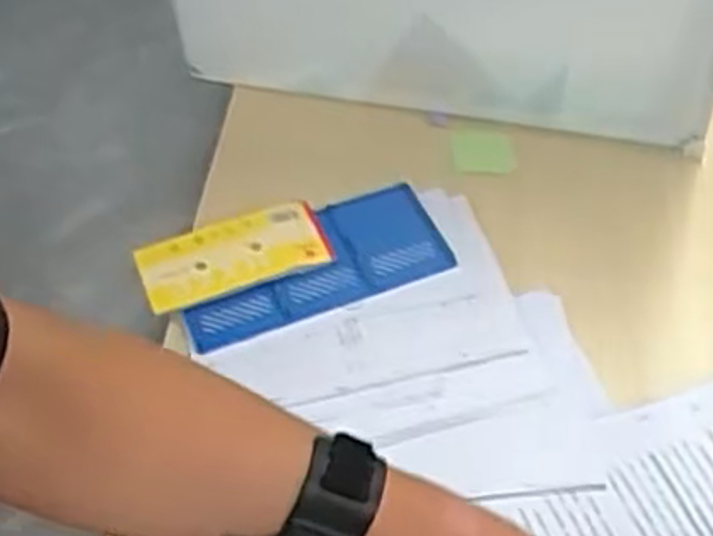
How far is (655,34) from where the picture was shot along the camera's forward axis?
1.032 meters

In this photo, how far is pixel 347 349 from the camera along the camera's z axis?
976mm

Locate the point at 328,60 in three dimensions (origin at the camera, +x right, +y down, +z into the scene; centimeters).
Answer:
(-3.0, -23.2, 117.8)

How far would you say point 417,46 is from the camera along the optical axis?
3.673ft

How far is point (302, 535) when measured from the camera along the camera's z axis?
1.590 feet

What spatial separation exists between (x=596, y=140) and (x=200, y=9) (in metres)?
0.453

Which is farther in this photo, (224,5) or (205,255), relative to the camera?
(224,5)

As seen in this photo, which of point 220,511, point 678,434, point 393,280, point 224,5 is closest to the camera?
point 220,511

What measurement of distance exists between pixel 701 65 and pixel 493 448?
17.60 inches

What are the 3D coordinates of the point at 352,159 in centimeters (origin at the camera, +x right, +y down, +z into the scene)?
(-0.3, -12.2, 118.4)

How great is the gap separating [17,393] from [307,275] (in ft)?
1.917

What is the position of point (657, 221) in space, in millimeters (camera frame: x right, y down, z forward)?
(320, -50, 1088)

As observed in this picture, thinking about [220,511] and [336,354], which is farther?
[336,354]

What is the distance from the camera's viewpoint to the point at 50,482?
0.470 m

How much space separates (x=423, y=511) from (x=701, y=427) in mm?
488

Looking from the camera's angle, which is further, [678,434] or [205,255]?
[205,255]

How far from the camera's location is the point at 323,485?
489 millimetres

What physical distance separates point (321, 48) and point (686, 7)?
1.319ft

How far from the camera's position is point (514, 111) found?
1142 mm

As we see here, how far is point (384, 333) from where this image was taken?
3.221 ft

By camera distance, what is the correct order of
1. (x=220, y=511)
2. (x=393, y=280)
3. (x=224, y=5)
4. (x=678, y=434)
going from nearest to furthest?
1. (x=220, y=511)
2. (x=678, y=434)
3. (x=393, y=280)
4. (x=224, y=5)

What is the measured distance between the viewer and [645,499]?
0.870 meters

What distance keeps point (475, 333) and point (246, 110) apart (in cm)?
41.0
